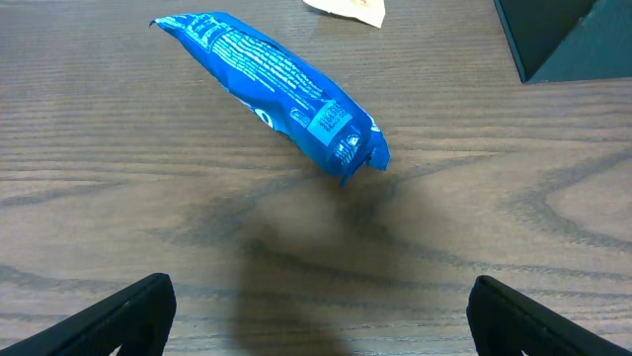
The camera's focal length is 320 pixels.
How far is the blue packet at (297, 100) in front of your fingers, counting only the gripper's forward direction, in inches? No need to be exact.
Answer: 5
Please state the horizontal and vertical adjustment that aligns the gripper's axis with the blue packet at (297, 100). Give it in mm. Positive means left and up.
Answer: [+12, +30]
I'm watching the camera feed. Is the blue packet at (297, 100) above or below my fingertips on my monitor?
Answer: above
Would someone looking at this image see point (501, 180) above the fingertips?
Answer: yes
